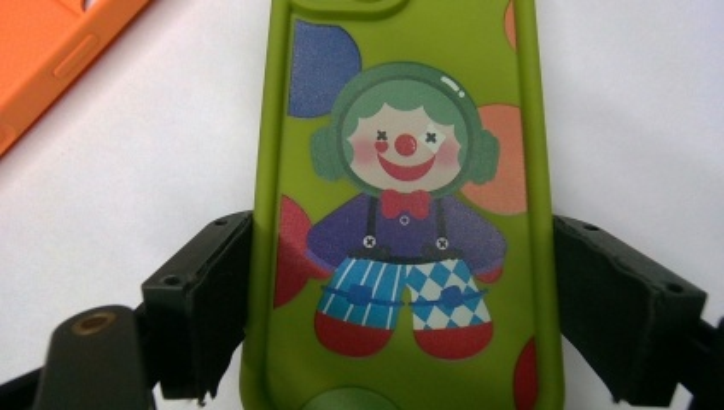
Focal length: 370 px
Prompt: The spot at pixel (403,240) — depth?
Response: ~7.3 centimeters.

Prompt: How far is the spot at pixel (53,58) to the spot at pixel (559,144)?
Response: ~15.5 centimeters.

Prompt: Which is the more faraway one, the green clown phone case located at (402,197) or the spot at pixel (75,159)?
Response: The spot at pixel (75,159).

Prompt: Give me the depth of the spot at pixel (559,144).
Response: ~11.0 centimeters.

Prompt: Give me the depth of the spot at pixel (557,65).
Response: ~11.5 centimeters.

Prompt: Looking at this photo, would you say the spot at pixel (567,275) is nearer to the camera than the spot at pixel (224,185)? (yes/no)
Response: Yes.

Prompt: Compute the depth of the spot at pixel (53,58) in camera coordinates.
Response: ~11.3 centimeters.

